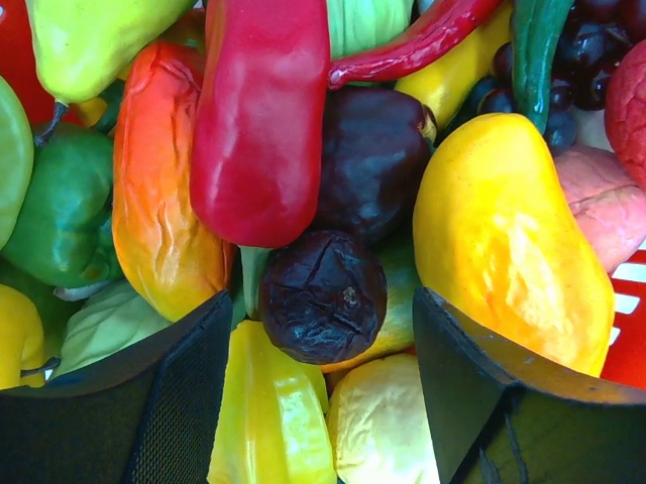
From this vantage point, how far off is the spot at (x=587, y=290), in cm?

around 14.3cm

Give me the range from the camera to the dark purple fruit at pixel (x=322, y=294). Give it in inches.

around 6.0in

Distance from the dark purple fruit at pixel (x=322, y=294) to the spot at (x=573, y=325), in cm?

around 8.3cm

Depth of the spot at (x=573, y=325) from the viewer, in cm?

around 14.1cm

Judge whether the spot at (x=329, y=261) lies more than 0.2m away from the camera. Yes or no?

no

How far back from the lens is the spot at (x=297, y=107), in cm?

around 13.6cm

